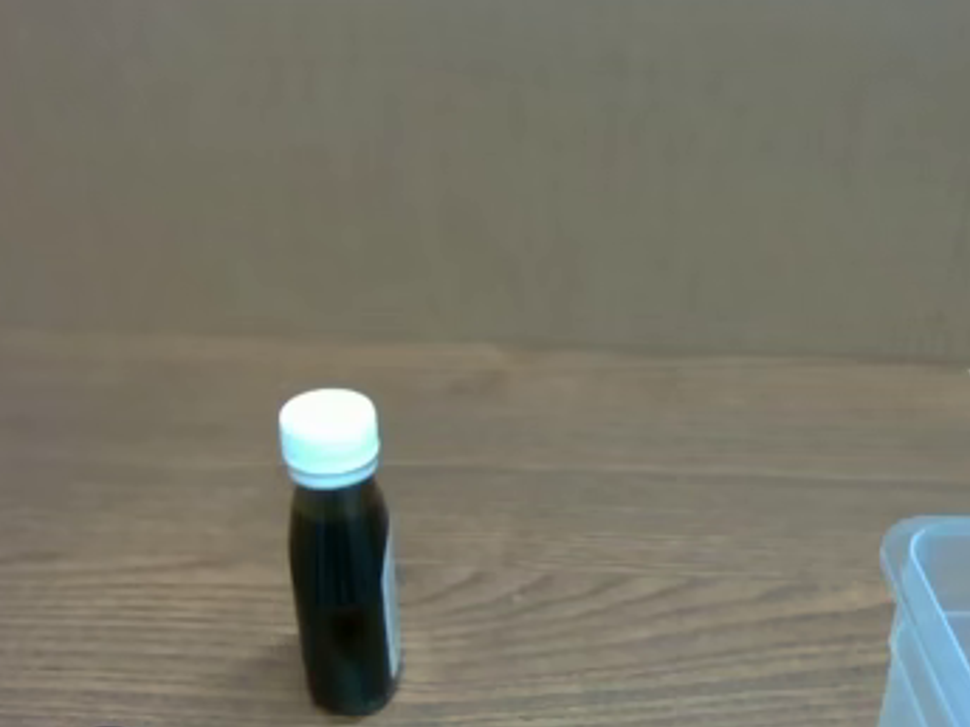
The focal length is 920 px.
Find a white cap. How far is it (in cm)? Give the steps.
Pixel: (325, 415)
Endpoints: (283, 439), (379, 439)
Size in pixels = 379 - 283 = 96 px
Actual size ≈ 2.9 cm
Depth = focal length * actual size / size in pixels = 920 * 2.9 / 96 = 27.8 cm
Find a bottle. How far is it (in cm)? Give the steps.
Pixel: (345, 595)
Endpoints: (292, 556), (390, 547)
Size in pixels = sqrt((390 - 292)^2 + (556 - 547)^2) = 98 px
Actual size ≈ 3.1 cm
Depth = focal length * actual size / size in pixels = 920 * 3.1 / 98 = 29.1 cm
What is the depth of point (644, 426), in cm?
52.8
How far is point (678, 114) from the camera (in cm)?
54.5
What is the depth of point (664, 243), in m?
0.58
